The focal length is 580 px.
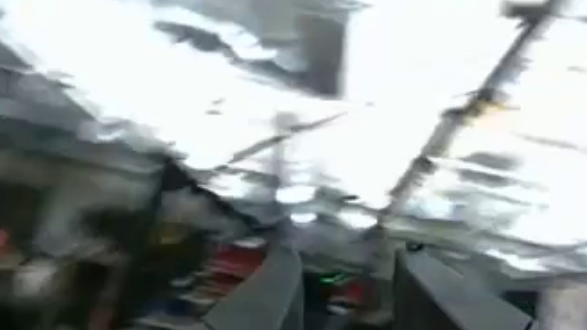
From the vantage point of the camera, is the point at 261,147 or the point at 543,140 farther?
the point at 261,147

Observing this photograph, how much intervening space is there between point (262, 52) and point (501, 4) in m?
1.434

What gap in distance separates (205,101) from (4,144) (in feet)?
5.094

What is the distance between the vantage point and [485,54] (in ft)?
10.452

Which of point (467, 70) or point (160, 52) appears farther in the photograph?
point (160, 52)

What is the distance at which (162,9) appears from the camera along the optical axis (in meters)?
3.461

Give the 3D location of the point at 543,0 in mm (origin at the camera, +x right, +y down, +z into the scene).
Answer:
(1189, -782, 2760)

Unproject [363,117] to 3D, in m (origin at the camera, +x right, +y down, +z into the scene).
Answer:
(0.468, -0.317, 3.897)

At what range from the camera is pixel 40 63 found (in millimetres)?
4161

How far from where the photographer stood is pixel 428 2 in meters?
2.918

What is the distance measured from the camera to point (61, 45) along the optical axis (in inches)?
154.44

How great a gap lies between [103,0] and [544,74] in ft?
8.504

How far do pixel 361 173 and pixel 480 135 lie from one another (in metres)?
0.927

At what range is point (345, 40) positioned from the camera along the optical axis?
3357 millimetres

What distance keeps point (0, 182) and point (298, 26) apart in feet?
8.235

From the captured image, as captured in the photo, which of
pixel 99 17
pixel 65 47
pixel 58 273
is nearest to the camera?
pixel 99 17

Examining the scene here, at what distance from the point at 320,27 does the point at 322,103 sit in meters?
0.677

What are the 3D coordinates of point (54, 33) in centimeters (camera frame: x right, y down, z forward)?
(-157.2, -86.8, 382.9)

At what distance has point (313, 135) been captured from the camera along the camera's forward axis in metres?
4.129

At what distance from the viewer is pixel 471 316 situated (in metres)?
0.076

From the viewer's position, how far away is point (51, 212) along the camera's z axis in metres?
4.324

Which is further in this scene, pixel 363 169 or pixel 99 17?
pixel 363 169

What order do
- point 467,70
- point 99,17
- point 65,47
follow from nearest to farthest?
point 467,70
point 99,17
point 65,47
